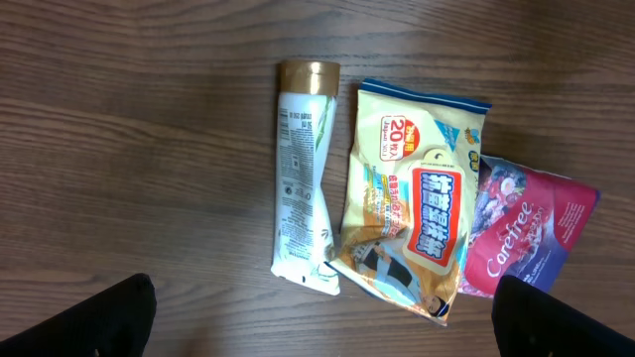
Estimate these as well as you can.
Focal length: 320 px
**Please state where the yellow packet is relative to the camera as three numbers (x, y, z) in cm, using axes x forward, y right, z down.**
(28.0, 8.2, -0.7)

